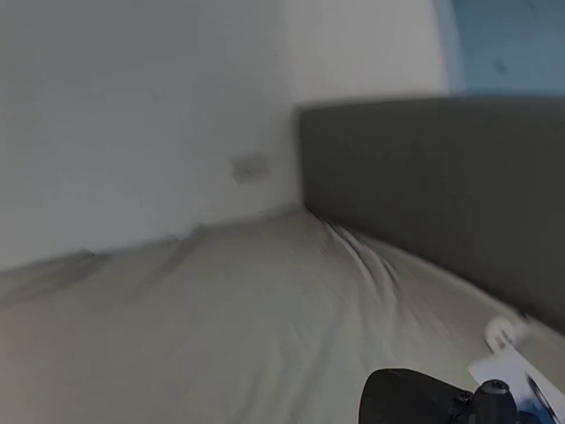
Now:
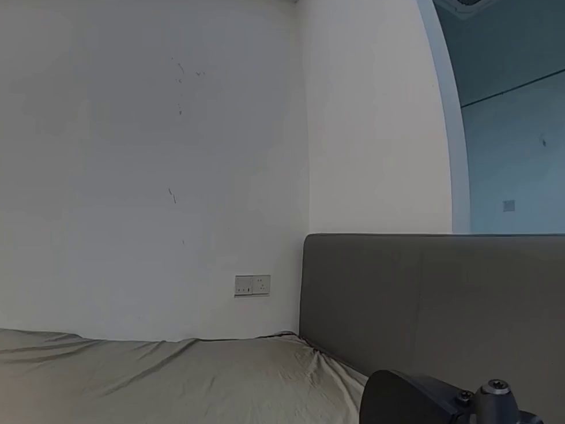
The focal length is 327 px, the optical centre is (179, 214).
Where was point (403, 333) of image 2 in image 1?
[407, 200]
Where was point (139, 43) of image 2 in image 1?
out of view
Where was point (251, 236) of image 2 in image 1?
[240, 120]
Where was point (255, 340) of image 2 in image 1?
[262, 223]
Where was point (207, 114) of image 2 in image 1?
[172, 4]
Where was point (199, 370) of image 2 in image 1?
[212, 261]
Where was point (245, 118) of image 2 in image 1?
[213, 1]
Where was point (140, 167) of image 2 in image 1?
[113, 71]
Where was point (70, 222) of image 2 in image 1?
[55, 145]
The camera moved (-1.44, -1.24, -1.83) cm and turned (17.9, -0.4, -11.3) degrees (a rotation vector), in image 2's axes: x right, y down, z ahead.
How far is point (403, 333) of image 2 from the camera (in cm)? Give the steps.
Same point in image 1: (407, 200)
Lens distortion: too large to triangulate
Estimated depth: about 80.1 cm
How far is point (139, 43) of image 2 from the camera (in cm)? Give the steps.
Same point in image 1: out of view, so can't triangulate
Estimated depth: about 146.6 cm
